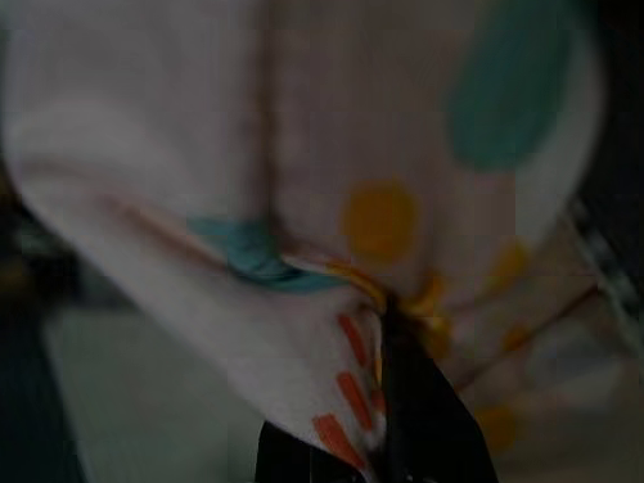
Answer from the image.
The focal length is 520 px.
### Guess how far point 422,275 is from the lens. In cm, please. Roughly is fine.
It's roughly 8 cm from the lens.

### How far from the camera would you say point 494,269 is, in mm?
It's about 93 mm away.

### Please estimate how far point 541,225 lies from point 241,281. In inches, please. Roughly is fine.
The distance is about 2 in.

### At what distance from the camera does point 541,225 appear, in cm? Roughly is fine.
Roughly 10 cm from the viewpoint.

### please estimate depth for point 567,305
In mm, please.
Roughly 106 mm from the viewpoint.

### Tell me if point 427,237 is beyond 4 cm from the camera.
yes

